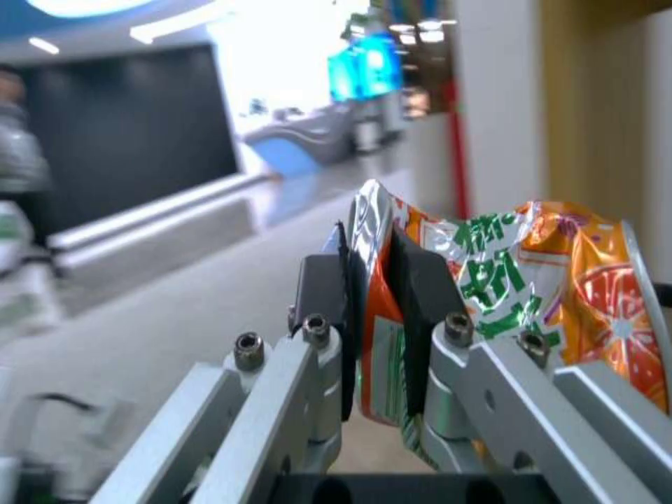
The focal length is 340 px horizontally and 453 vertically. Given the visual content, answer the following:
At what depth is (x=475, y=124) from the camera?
127.1 cm

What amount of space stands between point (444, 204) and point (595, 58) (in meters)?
1.413

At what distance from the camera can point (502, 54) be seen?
3.682 ft

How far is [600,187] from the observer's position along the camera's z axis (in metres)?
0.562

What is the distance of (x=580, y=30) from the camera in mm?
458

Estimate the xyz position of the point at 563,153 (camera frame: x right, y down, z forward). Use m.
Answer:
(0.304, -0.098, 0.458)

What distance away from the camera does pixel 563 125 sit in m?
0.452

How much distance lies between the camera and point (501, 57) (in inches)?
44.43

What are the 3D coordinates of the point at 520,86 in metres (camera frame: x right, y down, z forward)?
(0.590, -0.400, 1.100)

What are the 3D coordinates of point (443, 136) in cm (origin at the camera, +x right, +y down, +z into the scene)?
(56.1, -45.9, 181.6)

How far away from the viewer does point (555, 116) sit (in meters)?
0.435

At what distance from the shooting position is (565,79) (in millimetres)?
444

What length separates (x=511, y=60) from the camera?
1.105 metres
